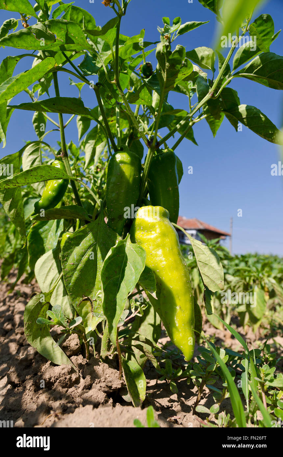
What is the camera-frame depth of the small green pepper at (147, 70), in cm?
38.1
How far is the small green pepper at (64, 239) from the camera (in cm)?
36.2
